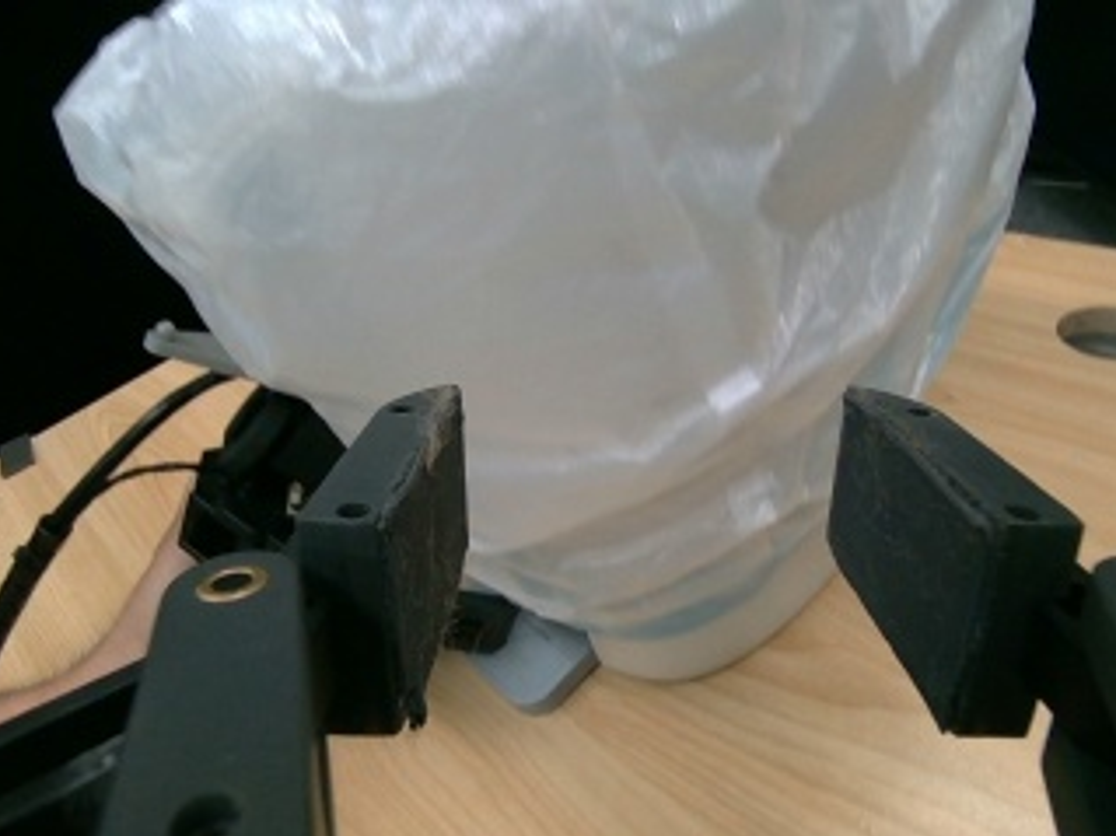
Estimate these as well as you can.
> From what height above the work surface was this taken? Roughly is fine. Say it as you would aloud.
Two hundred sixty-seven millimetres.
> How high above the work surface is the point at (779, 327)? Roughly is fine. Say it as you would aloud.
One hundred seventy-one millimetres.
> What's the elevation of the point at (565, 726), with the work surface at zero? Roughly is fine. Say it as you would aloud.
Zero millimetres.
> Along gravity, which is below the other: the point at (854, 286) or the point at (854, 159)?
The point at (854, 286).
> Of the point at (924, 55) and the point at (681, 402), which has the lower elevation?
The point at (681, 402).
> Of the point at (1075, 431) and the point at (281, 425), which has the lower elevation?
The point at (1075, 431).
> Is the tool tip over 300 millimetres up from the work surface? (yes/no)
No.
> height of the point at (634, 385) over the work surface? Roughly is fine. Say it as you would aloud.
One hundred seventy-one millimetres.
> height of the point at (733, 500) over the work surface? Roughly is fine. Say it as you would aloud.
One hundred thirteen millimetres.
